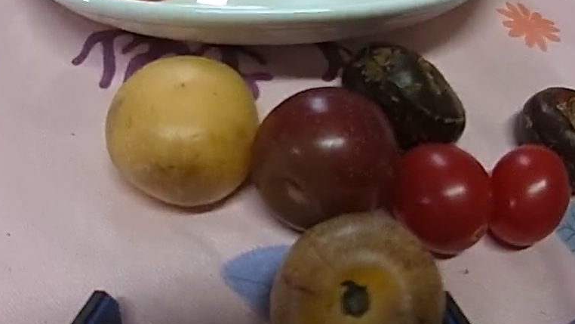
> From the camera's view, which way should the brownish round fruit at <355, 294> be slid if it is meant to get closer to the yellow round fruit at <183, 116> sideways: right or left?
left
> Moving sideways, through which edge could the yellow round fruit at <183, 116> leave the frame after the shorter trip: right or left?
left
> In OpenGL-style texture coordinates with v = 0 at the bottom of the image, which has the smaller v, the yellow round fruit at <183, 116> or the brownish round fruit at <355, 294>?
the brownish round fruit
